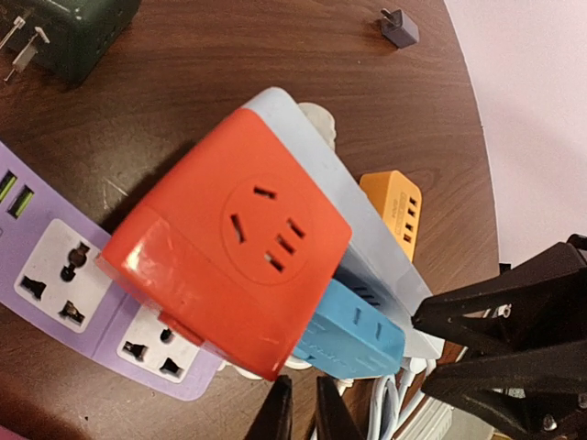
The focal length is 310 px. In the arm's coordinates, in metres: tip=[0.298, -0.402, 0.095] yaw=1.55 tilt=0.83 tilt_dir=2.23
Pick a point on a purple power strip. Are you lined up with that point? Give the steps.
Purple power strip: pixel (98, 343)
Where the gripper would land if lowered vertically: (203, 329)
Error right in the picture ≈ -0.059 m
Error up in the picture ≈ 0.007 m (as if seen from straight overhead; perspective puts the point's pixel below the landing spot)
Picture right, in the arm's axes = (cos(yaw), sin(yaw)) = (cos(1.55), sin(1.55)) = (0.021, 1.000)
Picture up, in the arm's axes = (-sin(yaw), cos(yaw)) = (-1.000, 0.021)
Move = error right × picture right + error up × picture up = -0.059 × (0.021, 1.000) + 0.007 × (-1.000, 0.021) = (-0.008, -0.059) m
Goal = tip + move = (0.298, -0.402) + (-0.008, -0.059) = (0.290, -0.461) m
Length of the move = √((-0.008)² + (-0.059)²) = 0.060 m
Lined up (within 0.02 m)? 0.060 ≥ 0.02, so no
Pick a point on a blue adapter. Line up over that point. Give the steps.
Blue adapter: pixel (349, 341)
Where the gripper would land if lowered vertically: (203, 329)
Error right in the picture ≈ 0.026 m
Error up in the picture ≈ 0.011 m (as if seen from straight overhead; perspective puts the point's pixel below the landing spot)
Picture right, in the arm's axes = (cos(yaw), sin(yaw)) = (cos(1.55), sin(1.55)) = (0.021, 1.000)
Picture up, in the arm's axes = (-sin(yaw), cos(yaw)) = (-1.000, 0.021)
Move = error right × picture right + error up × picture up = 0.026 × (0.021, 1.000) + 0.011 × (-1.000, 0.021) = (-0.010, 0.026) m
Goal = tip + move = (0.298, -0.402) + (-0.010, 0.026) = (0.288, -0.376) m
Length of the move = √((-0.010)² + 0.026²) = 0.028 m
Lined up before moving (within 0.02 m)? 0.028 ≥ 0.02, so no
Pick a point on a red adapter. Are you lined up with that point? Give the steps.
Red adapter: pixel (233, 247)
Where the gripper would land if lowered vertically: (203, 329)
Error right in the picture ≈ -0.026 m (as if seen from straight overhead; perspective puts the point's pixel right of the landing spot)
Error up in the picture ≈ 0.046 m
Picture right, in the arm's axes = (cos(yaw), sin(yaw)) = (cos(1.55), sin(1.55)) = (0.021, 1.000)
Picture up, in the arm's axes = (-sin(yaw), cos(yaw)) = (-1.000, 0.021)
Move = error right × picture right + error up × picture up = -0.026 × (0.021, 1.000) + 0.046 × (-1.000, 0.021) = (-0.047, -0.025) m
Goal = tip + move = (0.298, -0.402) + (-0.047, -0.025) = (0.251, -0.427) m
Length of the move = √((-0.047)² + (-0.025)²) = 0.053 m
Lined up (within 0.02 m)? 0.053 ≥ 0.02, so no
